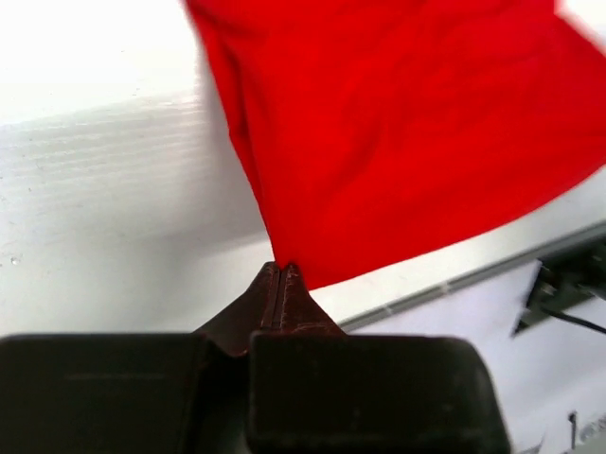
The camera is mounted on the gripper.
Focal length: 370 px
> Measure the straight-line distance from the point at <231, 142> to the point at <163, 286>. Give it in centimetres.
10.2 cm.
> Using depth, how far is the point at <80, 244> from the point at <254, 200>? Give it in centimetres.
10.4 cm.
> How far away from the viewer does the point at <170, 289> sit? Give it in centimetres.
24.4 cm.
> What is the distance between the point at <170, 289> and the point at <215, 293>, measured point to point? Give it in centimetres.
3.0 cm.
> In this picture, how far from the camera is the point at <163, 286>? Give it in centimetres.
24.0 cm.
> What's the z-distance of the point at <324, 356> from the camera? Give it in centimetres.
3.4 cm.
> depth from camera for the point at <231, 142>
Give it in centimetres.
21.7 cm.
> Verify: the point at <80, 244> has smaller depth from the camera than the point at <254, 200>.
Yes.
